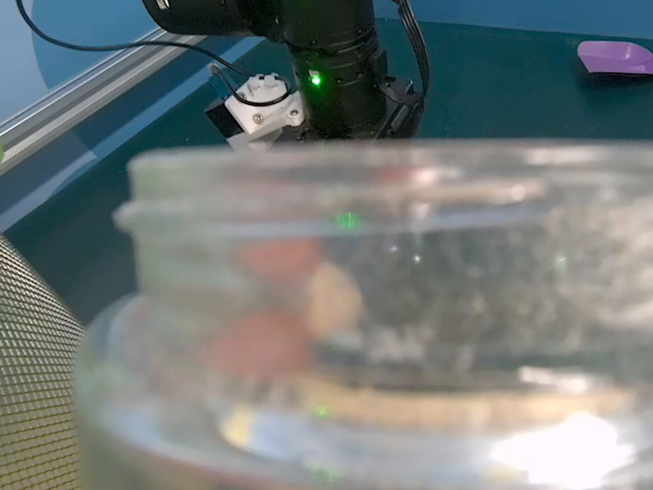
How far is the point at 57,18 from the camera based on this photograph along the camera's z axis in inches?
22.22

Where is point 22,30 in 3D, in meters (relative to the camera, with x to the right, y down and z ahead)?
(-0.285, -0.200, 0.546)

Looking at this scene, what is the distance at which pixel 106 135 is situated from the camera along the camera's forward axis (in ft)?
2.057

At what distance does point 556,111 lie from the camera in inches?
17.71

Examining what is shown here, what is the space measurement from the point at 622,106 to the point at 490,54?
0.185 m

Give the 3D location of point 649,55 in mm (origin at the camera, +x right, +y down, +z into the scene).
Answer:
(358, -198, 454)

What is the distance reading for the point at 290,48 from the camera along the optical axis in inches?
11.14

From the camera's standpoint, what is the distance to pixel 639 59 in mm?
451

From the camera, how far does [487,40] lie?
0.578m

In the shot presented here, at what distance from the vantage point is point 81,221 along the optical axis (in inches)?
20.71

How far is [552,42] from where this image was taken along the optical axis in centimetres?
53.9

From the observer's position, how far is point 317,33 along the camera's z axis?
264 millimetres

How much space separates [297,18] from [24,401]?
0.642ft

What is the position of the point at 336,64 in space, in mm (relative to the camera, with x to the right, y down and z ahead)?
(7, -97, 276)
